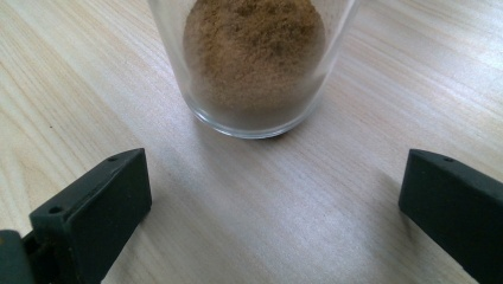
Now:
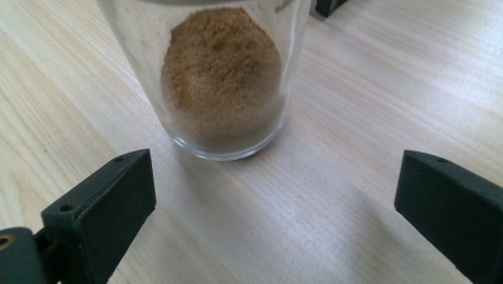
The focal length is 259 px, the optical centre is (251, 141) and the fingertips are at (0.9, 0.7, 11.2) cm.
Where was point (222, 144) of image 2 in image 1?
[252, 120]
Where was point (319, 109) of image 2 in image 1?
[355, 85]
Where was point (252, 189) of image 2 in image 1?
[283, 172]
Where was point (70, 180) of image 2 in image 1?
[80, 159]
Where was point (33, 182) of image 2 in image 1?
[39, 161]
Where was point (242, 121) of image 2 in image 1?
[282, 91]
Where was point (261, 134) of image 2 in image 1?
[299, 108]
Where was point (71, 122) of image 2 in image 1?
[78, 95]
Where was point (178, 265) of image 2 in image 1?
[204, 254]
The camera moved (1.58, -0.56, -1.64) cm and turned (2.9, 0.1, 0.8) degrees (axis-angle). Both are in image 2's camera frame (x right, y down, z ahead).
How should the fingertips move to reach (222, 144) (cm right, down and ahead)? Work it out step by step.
Same point in image 1: (252, 120)
Lens distortion: small
Corrected for the turn = (252, 120) rotated by (-2.9, -0.1, -0.8) degrees = (251, 133)
Shift in x = 251 - 222 = 29 px
Pixels from centre = 251 - 251 = 0 px
Depth = (focal length * move right - pixels from centre * move ahead) / shift = (259 * 1.58 - 0 * (-1.64)) / 29 = (409.22 - 0) / 29 = 409.22 / 29 = 14.1 cm
Right of the camera = (x - centre x) * depth / focal length = (222 - 251) * 14.1 / 259 = -1.6 cm
Down from the camera = (y - centre y) * depth / focal length = (144 - 141) * 14.1 / 259 = 0.2 cm
Offset = (right, down, depth) - fingertips = (-1.6, 0.2, 14.1) - (0.9, 0.7, 11.2) = (-2.5, -0.5, 2.9) cm
Between the fingers? no
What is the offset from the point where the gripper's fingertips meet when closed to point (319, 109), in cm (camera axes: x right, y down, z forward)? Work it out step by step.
Same point in image 1: (355, 85)
Lens distortion: small
Corrected for the turn = (355, 85) rotated by (-2.9, -0.1, -0.8) degrees = (353, 97)
Shift in x = 353 - 319 = 34 px
Pixels from centre = 353 - 251 = 102 px
Depth = (focal length * move right - pixels from centre * move ahead) / shift = (259 * 1.58 - 102 * (-1.64)) / 34 = (409.22 - (-167.28)) / 34 = 576.5 / 34 = 17.0 cm
Right of the camera = (x - centre x) * depth / focal length = (319 - 251) * 17.0 / 259 = 4.5 cm
Down from the camera = (y - centre y) * depth / focal length = (109 - 141) * 17.0 / 259 = -2.1 cm
Offset = (right, down, depth) - fingertips = (4.5, -2.1, 17.0) - (0.9, 0.7, 11.2) = (3.6, -2.8, 5.8) cm
Between the fingers? no
